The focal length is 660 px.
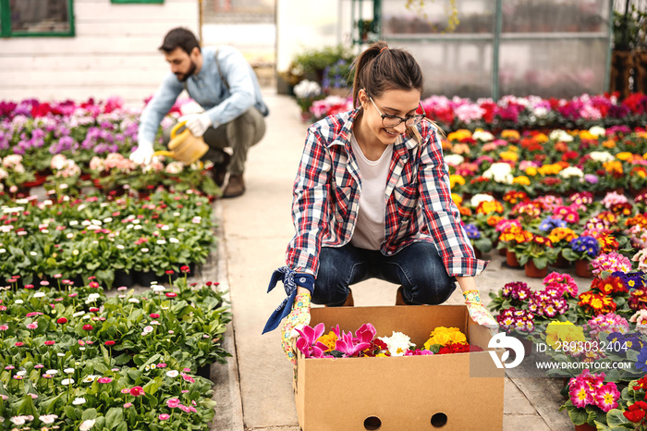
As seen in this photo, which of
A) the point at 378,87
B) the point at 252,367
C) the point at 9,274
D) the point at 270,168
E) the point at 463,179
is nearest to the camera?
the point at 378,87

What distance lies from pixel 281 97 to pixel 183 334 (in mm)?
11145

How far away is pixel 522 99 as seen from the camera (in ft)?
25.7

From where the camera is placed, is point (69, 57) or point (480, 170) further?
point (69, 57)

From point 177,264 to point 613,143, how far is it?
420cm

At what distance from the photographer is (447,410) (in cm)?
194

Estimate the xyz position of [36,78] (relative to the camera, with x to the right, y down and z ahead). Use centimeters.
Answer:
(-332, -159, 759)

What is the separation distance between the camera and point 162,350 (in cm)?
236

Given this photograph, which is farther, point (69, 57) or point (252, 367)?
point (69, 57)

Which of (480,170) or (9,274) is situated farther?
(480,170)

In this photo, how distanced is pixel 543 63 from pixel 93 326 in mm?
7070

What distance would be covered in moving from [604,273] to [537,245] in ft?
2.56

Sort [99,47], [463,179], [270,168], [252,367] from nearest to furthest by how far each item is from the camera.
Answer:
[252,367]
[463,179]
[270,168]
[99,47]

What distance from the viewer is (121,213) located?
401 centimetres

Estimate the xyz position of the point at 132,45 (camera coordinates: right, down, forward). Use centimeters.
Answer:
(-220, -196, 759)

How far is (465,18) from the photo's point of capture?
7883 mm

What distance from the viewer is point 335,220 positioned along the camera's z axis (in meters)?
2.49

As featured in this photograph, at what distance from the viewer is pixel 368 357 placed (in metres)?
1.83

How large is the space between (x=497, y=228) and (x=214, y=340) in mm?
1871

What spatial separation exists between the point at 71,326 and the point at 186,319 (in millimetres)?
431

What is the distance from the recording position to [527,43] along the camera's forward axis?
26.4ft

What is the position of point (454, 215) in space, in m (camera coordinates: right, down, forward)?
(0.47, 0.00, 2.34)

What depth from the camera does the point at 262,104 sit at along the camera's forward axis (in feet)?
16.6
